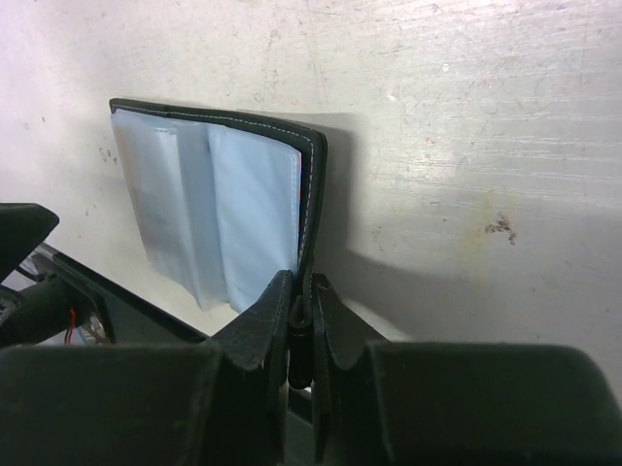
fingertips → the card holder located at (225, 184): 5.3 cm.
